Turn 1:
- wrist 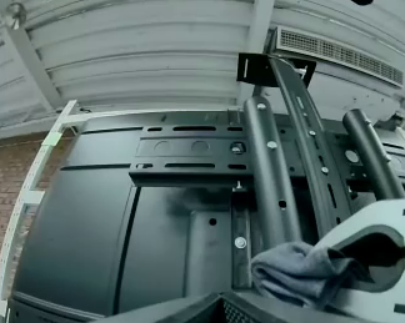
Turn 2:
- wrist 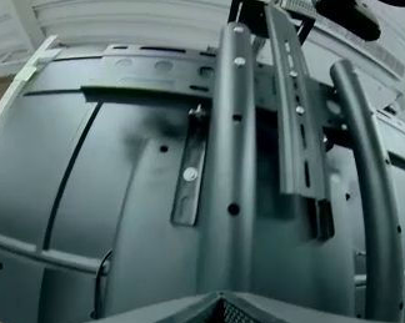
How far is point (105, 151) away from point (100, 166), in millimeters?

28

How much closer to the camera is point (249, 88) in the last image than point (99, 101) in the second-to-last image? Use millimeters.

1857

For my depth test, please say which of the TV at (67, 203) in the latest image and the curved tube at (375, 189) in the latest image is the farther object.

TV

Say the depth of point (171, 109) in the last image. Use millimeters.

279

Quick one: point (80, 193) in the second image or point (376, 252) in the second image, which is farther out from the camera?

point (80, 193) in the second image

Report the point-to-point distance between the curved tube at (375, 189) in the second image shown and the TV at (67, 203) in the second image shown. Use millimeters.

429

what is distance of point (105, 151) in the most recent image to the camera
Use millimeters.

300

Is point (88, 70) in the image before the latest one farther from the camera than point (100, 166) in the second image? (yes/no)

yes

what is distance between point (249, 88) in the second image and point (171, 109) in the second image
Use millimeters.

118

